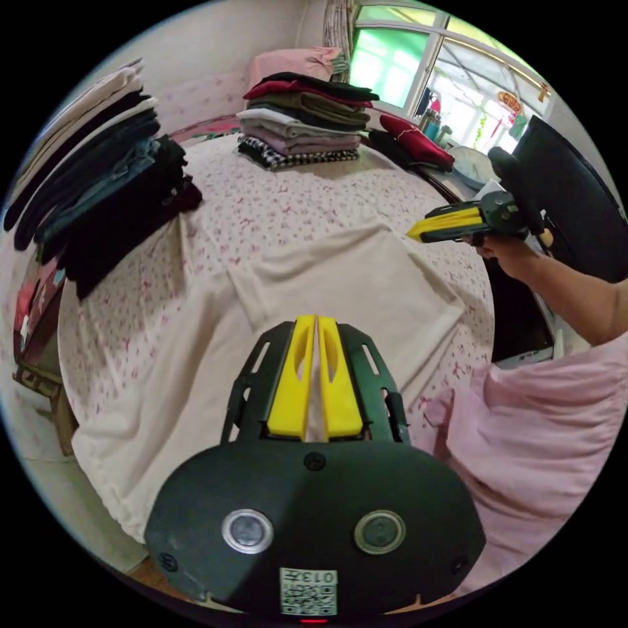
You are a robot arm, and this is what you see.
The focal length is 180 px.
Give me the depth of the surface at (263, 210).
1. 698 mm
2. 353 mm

2.

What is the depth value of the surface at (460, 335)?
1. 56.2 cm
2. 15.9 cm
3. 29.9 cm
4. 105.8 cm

3.

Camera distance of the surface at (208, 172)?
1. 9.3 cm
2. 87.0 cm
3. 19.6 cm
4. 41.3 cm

4.

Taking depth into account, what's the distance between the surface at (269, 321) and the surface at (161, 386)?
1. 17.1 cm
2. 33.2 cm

1.

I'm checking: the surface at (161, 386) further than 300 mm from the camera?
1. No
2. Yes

1.

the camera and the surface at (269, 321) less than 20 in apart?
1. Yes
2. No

1.

